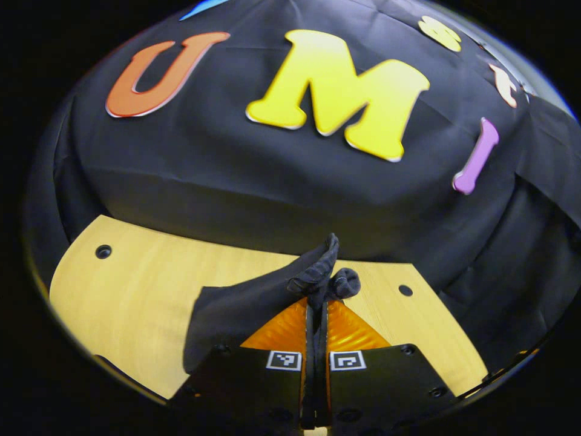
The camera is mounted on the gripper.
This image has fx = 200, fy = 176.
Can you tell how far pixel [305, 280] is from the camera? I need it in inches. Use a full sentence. Pixel [305, 280] has a depth from the camera of 4.8 in.
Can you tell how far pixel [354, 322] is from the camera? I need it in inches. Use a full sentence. Pixel [354, 322] has a depth from the camera of 3.5 in.
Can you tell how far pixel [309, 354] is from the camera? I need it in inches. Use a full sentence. Pixel [309, 354] has a depth from the camera of 2.6 in.
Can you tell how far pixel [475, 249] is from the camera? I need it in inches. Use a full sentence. Pixel [475, 249] has a depth from the camera of 16.4 in.
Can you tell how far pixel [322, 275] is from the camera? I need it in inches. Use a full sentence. Pixel [322, 275] has a depth from the camera of 4.9 in.
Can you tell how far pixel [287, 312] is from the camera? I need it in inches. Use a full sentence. Pixel [287, 312] has a depth from the camera of 4.4 in.
